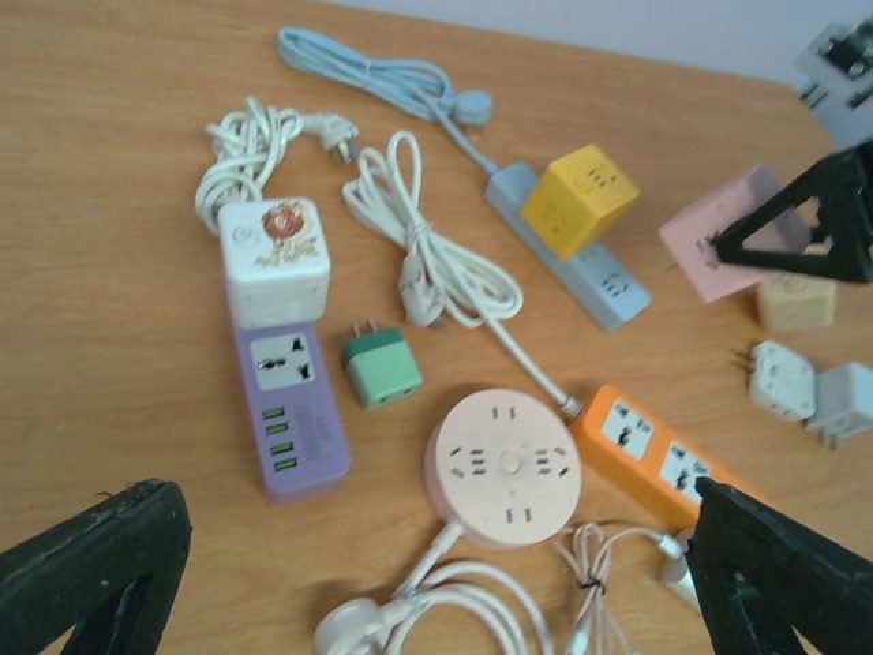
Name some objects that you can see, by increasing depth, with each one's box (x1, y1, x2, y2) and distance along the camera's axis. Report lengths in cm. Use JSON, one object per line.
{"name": "white plug adapter", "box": [218, 198, 331, 330], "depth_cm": 29.3}
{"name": "purple power strip", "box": [235, 323, 351, 502], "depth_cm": 30.9}
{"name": "round pink power strip", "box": [424, 389, 582, 549], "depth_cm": 33.9}
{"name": "white usb cable", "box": [552, 523, 683, 655], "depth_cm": 34.5}
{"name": "green plug adapter", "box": [342, 319, 423, 408], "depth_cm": 35.1}
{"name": "orange power strip", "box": [569, 385, 769, 534], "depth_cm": 37.1}
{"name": "white usb cable", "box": [195, 98, 359, 235], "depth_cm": 39.7}
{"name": "yellow cube socket", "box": [521, 145, 640, 261], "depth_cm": 40.2}
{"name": "white usb cable", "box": [342, 131, 582, 419], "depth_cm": 41.2}
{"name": "blue power strip", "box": [484, 162, 649, 332], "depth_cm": 44.6}
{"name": "white cube socket", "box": [805, 363, 873, 446], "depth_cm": 44.6}
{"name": "white plug adapter", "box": [750, 340, 816, 422], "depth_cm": 46.7}
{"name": "white cube socket", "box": [757, 273, 836, 332], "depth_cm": 47.1}
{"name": "white usb cable", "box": [277, 27, 498, 176], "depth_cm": 51.6}

